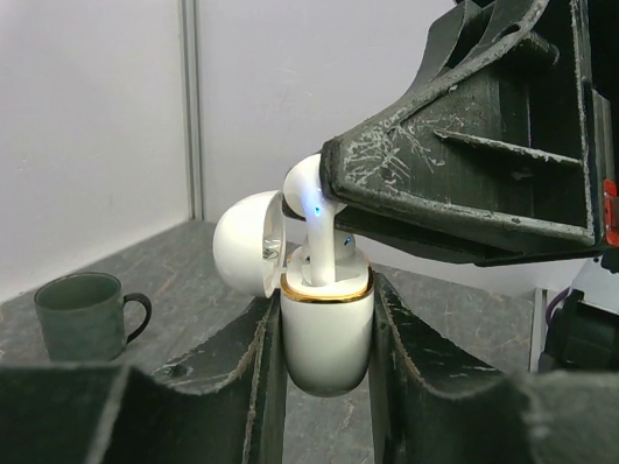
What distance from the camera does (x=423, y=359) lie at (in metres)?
0.082

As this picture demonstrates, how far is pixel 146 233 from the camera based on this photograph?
946mm

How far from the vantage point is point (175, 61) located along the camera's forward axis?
3.004 feet

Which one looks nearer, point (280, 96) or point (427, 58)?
point (427, 58)

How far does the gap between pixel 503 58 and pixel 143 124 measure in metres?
0.849

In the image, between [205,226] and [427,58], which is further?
[205,226]

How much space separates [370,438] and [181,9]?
837 mm

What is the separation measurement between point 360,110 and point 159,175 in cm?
42.9

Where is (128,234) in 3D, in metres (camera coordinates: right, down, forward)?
(-0.350, 0.005, 0.907)

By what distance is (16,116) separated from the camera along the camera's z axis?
0.674 m

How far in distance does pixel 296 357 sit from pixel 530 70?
0.371ft

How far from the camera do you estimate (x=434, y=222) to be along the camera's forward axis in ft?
0.361

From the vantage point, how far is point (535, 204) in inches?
5.26

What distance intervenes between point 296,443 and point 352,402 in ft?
0.280

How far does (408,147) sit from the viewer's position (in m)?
0.109

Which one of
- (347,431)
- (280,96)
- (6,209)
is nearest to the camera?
(347,431)

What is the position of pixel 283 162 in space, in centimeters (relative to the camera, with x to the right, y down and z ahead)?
(-5.0, -13.9, 92.1)

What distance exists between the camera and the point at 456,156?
0.119m

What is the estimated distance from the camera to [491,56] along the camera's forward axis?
0.124m

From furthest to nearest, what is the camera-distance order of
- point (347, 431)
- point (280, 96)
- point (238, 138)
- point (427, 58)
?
point (238, 138), point (280, 96), point (347, 431), point (427, 58)

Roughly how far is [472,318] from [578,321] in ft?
0.826

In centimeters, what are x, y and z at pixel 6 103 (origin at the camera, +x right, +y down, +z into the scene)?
(-42.4, -18.1, 65.9)

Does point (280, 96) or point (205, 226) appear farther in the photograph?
point (205, 226)
